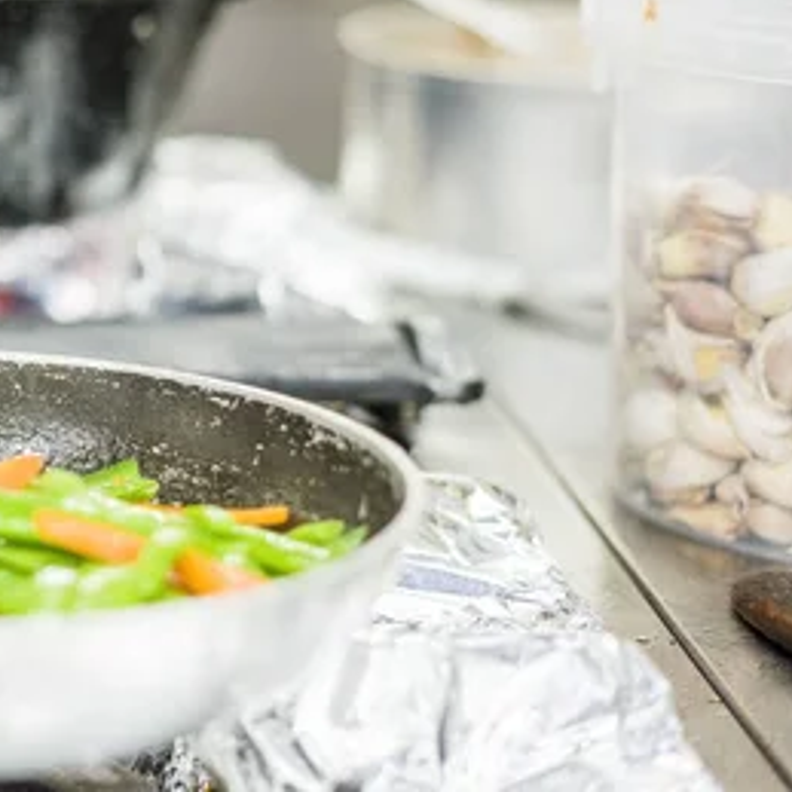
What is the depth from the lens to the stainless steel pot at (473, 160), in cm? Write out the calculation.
Edge pixels: (343, 18), (601, 283)
Actual size parallel to the image plane ≈ 18.1 cm
Apparent size = √((601 - 343)² + (283 - 18)²) = 370 px
Focal length ≈ 4050 px
Depth = focal length · actual size / apparent size = 4050 · 18.1 / 370 = 198.1 cm
